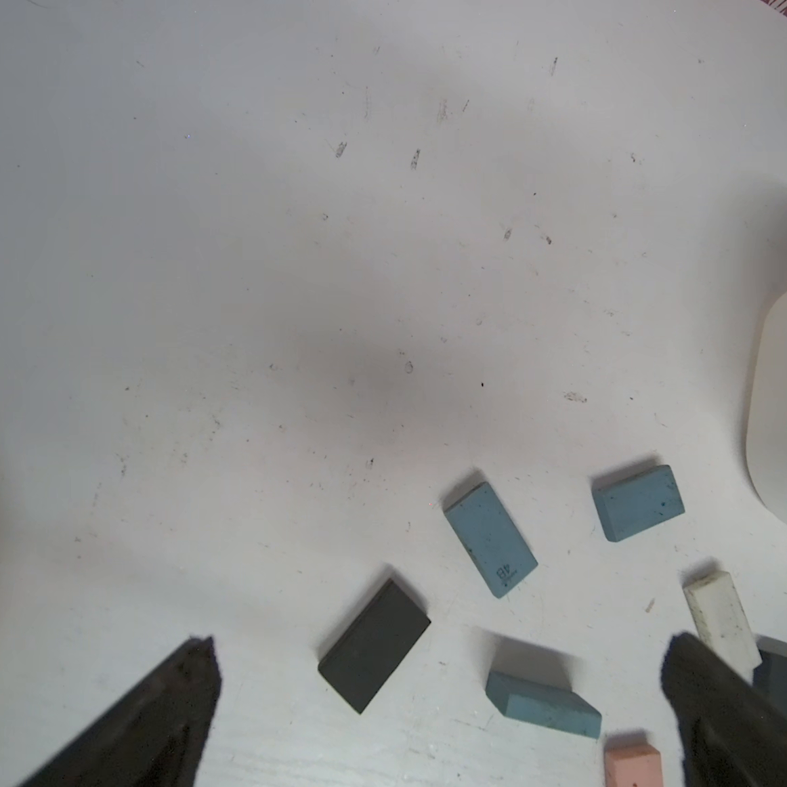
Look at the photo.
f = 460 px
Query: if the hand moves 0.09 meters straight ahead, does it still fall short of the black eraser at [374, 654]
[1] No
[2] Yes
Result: 1
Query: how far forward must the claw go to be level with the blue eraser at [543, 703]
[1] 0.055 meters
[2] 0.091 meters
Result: 1
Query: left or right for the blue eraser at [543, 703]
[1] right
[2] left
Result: 1
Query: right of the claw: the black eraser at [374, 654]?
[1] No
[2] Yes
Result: 1
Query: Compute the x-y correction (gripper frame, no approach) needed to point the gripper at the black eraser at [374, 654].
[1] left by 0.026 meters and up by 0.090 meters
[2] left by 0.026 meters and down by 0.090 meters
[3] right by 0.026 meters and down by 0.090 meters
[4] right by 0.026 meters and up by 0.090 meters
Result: 2
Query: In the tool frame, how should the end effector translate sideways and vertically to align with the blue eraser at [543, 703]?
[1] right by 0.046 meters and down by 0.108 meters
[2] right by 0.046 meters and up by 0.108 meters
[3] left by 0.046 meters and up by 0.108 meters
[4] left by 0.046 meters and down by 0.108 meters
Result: 1
